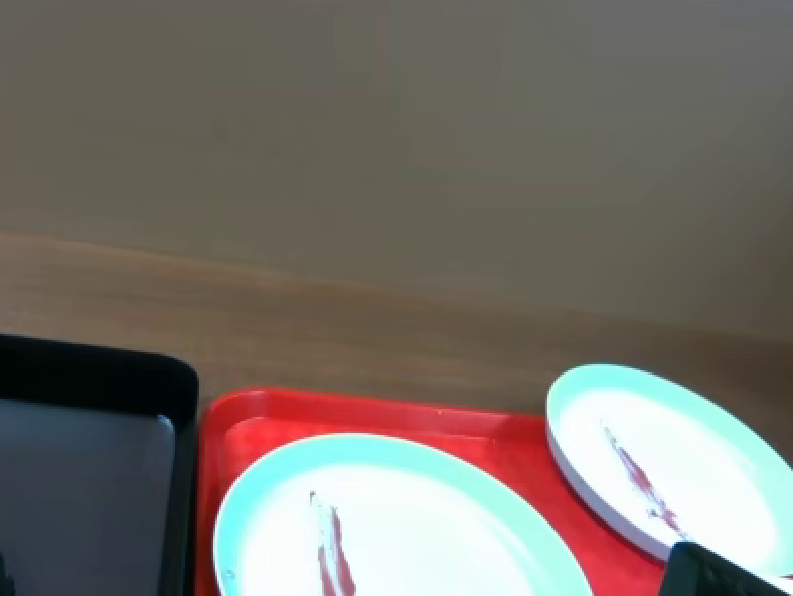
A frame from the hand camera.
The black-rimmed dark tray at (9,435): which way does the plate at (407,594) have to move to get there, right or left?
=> Left.
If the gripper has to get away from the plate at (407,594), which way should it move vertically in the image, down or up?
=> Up.
